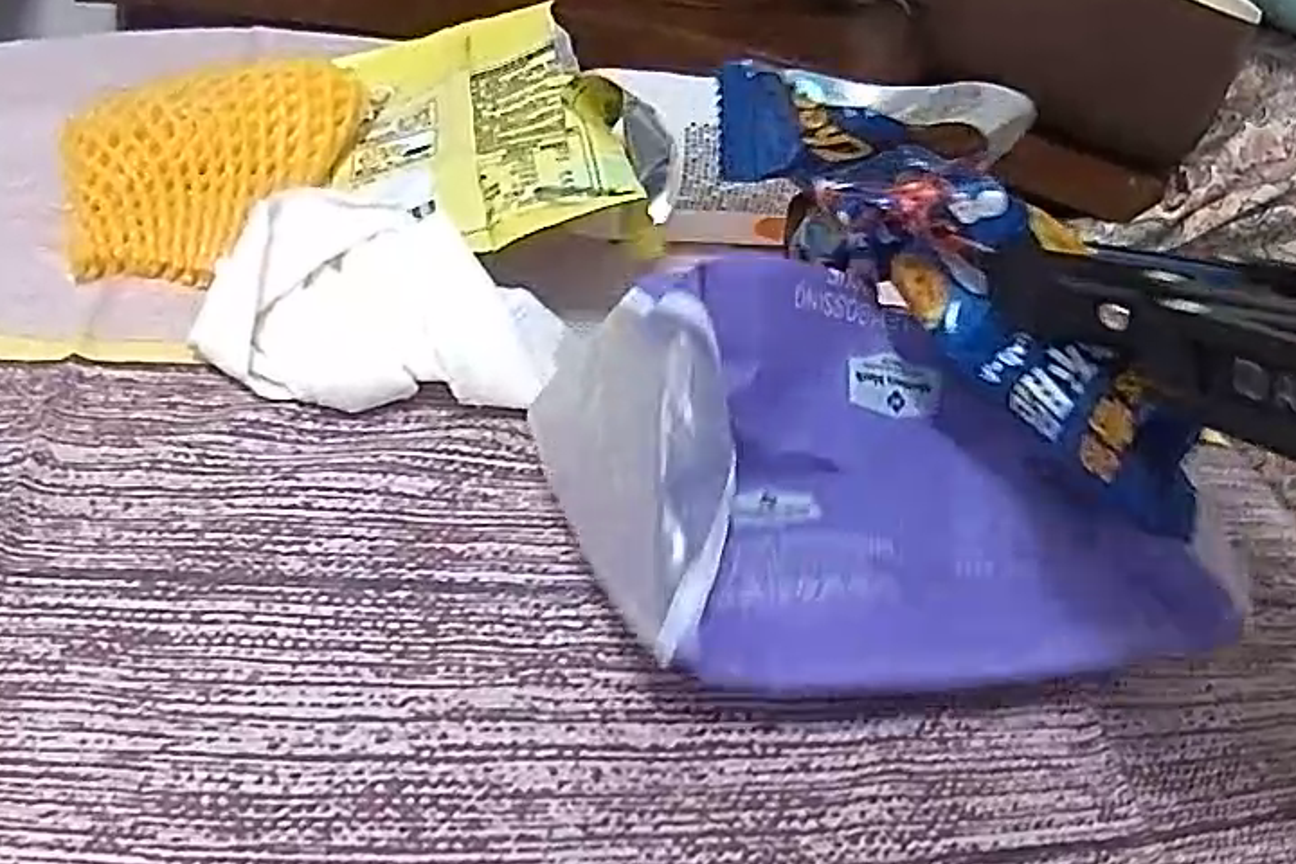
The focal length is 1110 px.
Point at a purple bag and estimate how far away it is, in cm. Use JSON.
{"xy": [863, 517], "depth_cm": 23.0}
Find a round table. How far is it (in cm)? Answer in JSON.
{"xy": [71, 751], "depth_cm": 19.1}
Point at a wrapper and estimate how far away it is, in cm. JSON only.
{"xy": [1043, 355], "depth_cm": 22.4}
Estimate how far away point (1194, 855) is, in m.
0.22
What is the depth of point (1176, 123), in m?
0.60
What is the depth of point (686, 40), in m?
0.64
